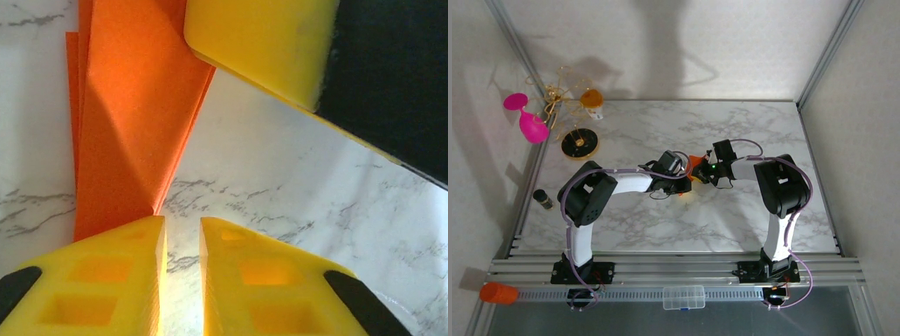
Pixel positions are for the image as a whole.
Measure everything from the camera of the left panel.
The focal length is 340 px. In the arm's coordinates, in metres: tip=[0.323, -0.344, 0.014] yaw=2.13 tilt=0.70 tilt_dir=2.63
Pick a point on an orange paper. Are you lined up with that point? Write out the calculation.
Orange paper: at (132, 77)
Going straight down, the gripper lands at: (177, 231)
Offset right in the image ≈ -0.015 m
Offset up in the image ≈ 0.044 m
Image right, in the arm's axes = (cos(yaw), sin(yaw)) = (cos(2.13), sin(2.13)) = (-0.531, 0.848)
Image up, in the arm's axes = (-sin(yaw), cos(yaw)) = (-0.848, -0.531)
Move = offset right × image right + offset up × image up = -0.015 × (-0.531, 0.848) + 0.044 × (-0.848, -0.531) = (-0.029, -0.036) m
Target = tip + move = (0.323, -0.344) + (-0.029, -0.036) = (0.294, -0.380) m
Distance to move = √((-0.029)² + (-0.036)²) = 0.046 m
Lined up (within 0.02 m)? 0.046 ≥ 0.02, so no
